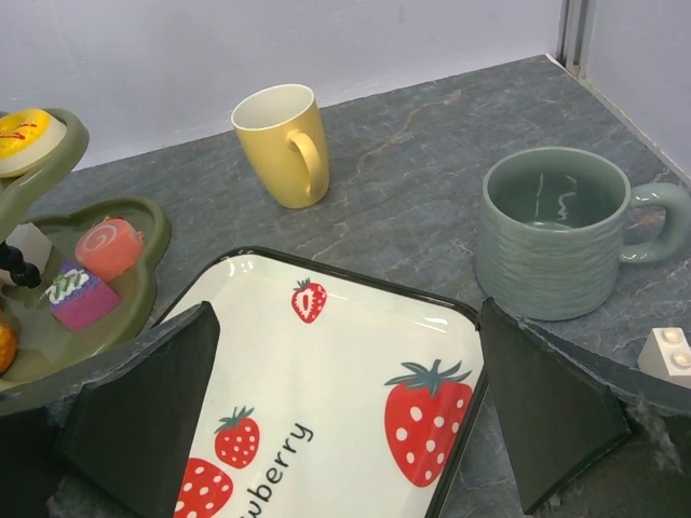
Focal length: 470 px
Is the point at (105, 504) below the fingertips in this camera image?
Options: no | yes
yes
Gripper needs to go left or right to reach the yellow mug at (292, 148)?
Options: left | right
left
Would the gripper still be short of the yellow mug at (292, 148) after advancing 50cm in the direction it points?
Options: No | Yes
No
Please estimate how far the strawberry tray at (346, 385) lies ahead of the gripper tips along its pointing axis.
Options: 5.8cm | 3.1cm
5.8cm
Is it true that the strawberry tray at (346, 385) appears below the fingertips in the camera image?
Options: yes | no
yes
